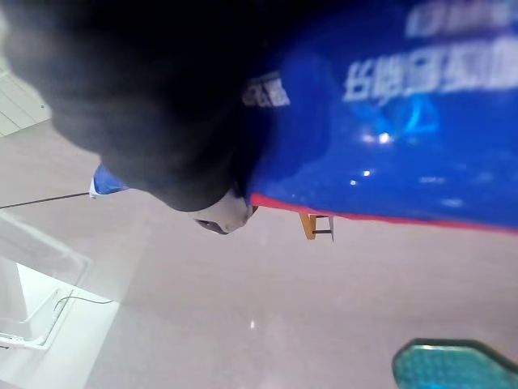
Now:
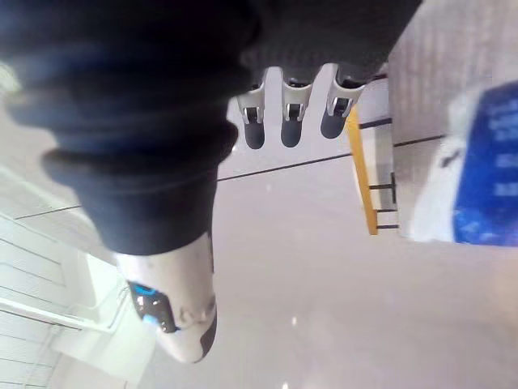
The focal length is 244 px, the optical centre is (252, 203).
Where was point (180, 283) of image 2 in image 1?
moved
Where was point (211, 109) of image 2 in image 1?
on the gripper
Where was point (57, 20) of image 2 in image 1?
on the gripper
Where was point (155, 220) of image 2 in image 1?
on the gripper
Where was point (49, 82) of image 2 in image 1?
on the gripper
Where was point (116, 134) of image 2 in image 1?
on the gripper
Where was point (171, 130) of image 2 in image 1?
on the gripper
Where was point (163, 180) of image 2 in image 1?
on the gripper
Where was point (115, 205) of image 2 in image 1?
on the gripper
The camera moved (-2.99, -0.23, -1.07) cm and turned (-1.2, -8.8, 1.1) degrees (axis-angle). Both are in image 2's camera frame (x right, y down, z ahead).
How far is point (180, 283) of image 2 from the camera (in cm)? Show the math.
Match in image 1: it moved, so can't triangulate
Estimated depth ≈ 11.1 cm
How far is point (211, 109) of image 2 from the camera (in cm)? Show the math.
Match in image 1: it moves with the camera, so can't triangulate
Estimated depth ≈ 5.7 cm
